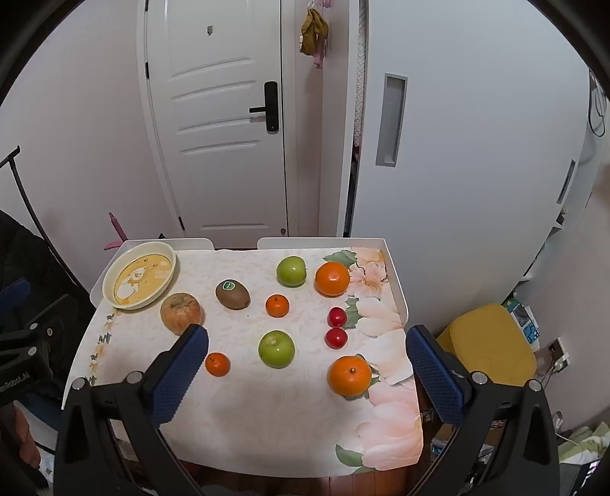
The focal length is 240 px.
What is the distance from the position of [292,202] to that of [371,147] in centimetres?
99.0

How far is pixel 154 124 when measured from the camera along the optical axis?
97.0 centimetres

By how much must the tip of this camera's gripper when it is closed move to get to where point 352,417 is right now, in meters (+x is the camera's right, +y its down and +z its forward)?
(0.063, 0.175, 0.129)

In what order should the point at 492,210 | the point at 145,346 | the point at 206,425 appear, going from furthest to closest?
the point at 492,210, the point at 145,346, the point at 206,425

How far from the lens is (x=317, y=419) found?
0.849ft

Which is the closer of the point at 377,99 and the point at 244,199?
the point at 377,99

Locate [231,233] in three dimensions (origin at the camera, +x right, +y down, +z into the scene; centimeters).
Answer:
(-50.6, -17.9, 153.9)

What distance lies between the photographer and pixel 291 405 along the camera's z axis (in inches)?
10.80

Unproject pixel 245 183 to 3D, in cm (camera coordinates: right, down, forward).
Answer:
(-35.0, -44.4, 128.5)

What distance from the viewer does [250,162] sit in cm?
119.4

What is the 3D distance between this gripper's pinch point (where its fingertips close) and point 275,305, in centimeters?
25.0

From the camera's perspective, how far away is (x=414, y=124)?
0.38 m

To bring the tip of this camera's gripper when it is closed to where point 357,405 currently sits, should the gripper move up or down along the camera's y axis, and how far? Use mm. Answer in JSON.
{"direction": "down", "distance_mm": 163}

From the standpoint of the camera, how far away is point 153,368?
67mm

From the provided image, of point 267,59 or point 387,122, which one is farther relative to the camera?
point 267,59

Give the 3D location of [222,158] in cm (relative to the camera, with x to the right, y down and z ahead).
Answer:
(-46.5, -56.8, 116.9)

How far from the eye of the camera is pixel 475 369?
0.56 m

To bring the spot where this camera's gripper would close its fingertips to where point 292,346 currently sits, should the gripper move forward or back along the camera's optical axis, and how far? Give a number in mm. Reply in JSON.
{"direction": "forward", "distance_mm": 176}

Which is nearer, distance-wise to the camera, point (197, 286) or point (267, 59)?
point (197, 286)

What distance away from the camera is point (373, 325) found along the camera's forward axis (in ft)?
1.21

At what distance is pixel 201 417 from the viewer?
0.819 feet

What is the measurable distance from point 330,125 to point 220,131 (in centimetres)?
73.9

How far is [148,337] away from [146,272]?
17.7 centimetres

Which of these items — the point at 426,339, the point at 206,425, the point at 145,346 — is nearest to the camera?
the point at 426,339

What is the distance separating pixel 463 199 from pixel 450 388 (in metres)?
0.59

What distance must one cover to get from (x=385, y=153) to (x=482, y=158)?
0.880 ft

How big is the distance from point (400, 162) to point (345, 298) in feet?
1.00
